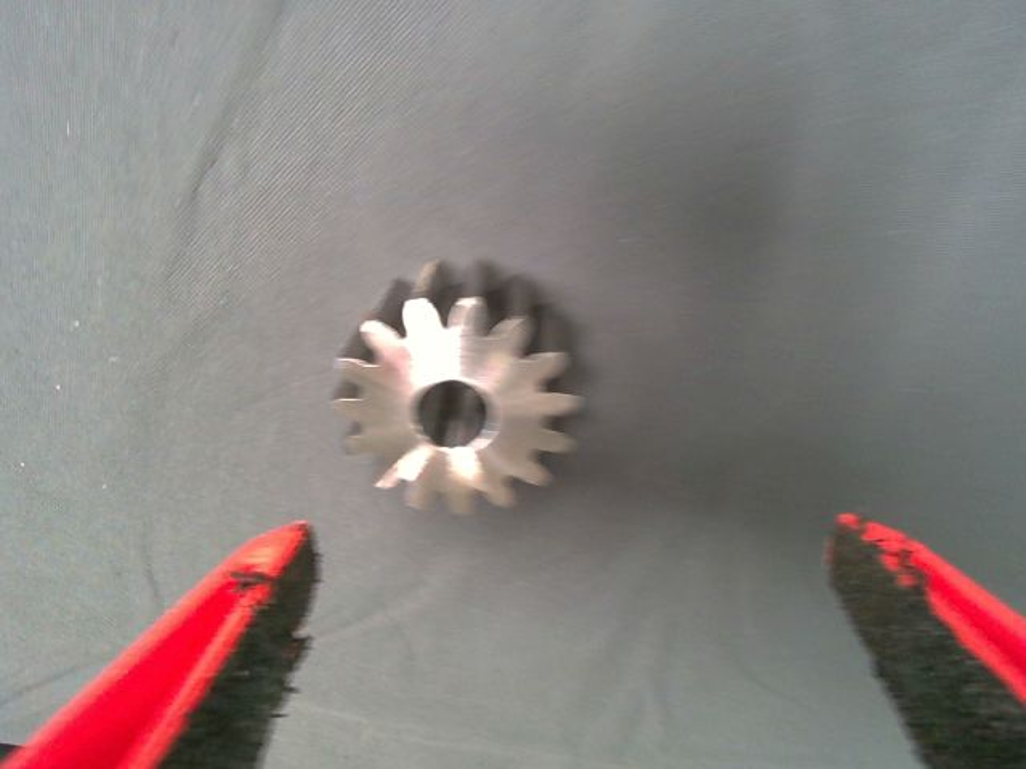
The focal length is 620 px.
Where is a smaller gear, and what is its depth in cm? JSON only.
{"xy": [465, 369], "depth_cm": 13.1}
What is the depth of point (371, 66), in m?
0.127
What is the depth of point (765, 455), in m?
0.167
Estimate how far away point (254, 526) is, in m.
0.176
